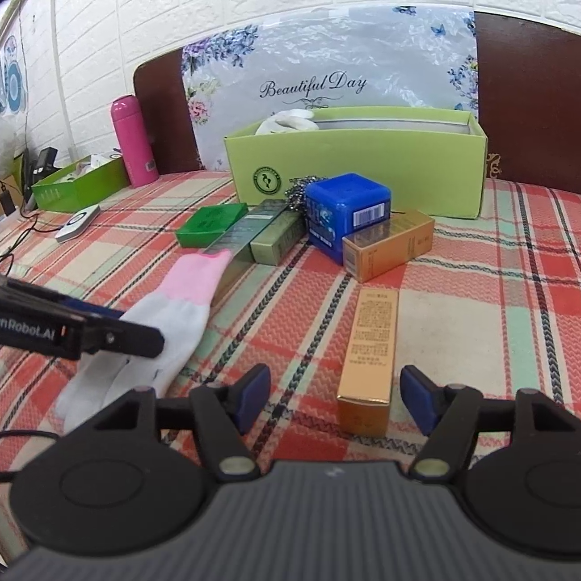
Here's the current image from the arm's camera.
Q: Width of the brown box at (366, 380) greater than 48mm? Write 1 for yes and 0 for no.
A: 0
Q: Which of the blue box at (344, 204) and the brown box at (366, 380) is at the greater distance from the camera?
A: The blue box is more distant.
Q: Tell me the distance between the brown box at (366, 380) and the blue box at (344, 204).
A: Approximately 14.0cm.
